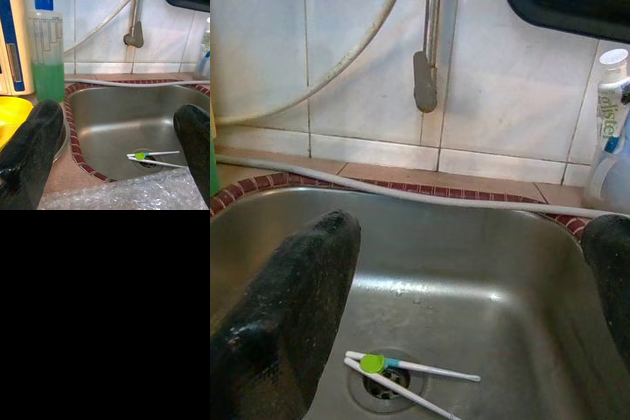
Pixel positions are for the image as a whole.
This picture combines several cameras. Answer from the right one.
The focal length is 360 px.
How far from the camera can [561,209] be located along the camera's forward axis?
16.98 inches

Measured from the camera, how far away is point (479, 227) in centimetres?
46.9

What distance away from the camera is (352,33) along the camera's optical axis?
46.4 centimetres

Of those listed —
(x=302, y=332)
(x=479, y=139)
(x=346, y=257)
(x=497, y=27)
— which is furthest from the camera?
(x=479, y=139)

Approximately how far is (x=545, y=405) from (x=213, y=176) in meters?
0.429

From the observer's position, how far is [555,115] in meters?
0.495

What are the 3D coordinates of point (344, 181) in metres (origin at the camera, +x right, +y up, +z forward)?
(-0.098, 0.037, 0.461)

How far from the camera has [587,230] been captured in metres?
0.098

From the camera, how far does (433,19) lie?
0.425 m

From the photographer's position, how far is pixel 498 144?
0.517 metres

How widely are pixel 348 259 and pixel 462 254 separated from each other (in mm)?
408

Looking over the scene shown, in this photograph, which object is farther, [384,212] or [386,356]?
[384,212]

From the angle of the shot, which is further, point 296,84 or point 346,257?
point 296,84

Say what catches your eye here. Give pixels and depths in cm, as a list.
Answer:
- green clip (372, 363): 40.0 cm

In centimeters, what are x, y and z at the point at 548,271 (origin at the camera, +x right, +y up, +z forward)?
(16.3, -7.8, 43.5)

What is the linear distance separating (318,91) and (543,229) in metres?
0.362

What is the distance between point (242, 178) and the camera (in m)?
0.449

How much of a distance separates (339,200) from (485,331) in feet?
0.854
